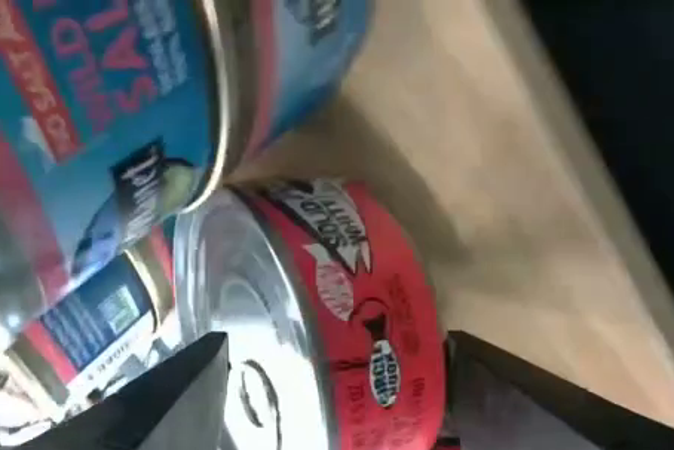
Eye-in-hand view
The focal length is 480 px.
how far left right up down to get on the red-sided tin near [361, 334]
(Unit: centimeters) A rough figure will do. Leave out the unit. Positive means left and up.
(0, 1)
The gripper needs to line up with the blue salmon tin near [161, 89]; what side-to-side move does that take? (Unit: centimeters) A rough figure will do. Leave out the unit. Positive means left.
3
